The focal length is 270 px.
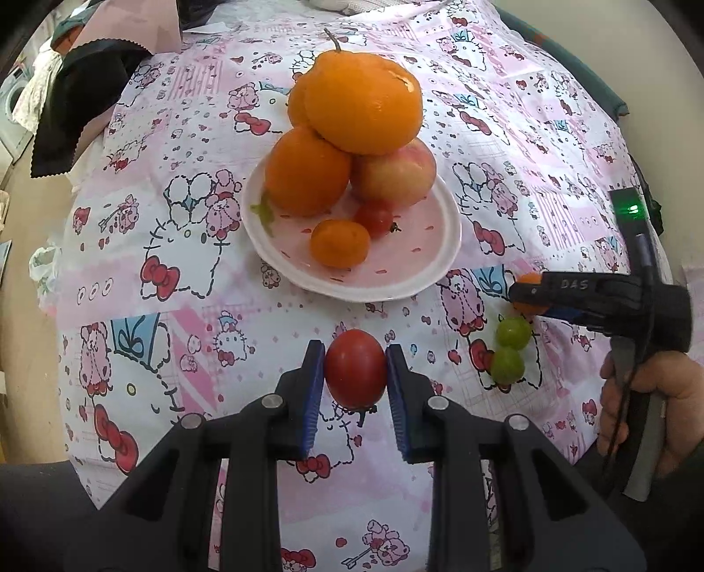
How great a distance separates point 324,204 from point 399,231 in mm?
78

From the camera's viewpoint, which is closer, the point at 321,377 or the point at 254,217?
the point at 321,377

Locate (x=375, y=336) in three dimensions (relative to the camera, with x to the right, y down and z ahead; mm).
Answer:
(17, 42, 205)

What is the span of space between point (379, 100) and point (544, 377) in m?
0.283

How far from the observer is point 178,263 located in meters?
0.189

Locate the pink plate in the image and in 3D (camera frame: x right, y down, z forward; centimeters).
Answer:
(434, 260), at (6.8, -1.8, 22.3)

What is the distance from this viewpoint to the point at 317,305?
0.667ft

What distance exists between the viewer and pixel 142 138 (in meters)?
0.225

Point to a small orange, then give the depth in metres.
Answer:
[339,244], 0.193 metres

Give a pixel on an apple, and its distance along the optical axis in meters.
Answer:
[396, 176], 0.203 meters

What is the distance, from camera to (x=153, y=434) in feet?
0.445

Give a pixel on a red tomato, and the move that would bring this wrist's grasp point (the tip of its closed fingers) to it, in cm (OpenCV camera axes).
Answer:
(355, 368), offset (0.1, 0.1, -2.3)

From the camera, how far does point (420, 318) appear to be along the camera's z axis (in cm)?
21.9

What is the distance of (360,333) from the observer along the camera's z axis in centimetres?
12.1

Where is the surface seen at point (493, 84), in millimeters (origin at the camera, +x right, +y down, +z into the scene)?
(342, -482, 464)

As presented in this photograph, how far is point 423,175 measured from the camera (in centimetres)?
20.8

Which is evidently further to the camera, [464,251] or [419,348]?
[464,251]

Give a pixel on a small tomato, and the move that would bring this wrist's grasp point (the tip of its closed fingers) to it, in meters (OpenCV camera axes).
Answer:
(374, 218), offset (0.018, -0.088, 0.091)

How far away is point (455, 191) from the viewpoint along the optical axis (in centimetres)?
29.4

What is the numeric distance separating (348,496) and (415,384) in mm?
132

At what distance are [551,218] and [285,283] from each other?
1.148 ft

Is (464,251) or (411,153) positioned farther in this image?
(464,251)
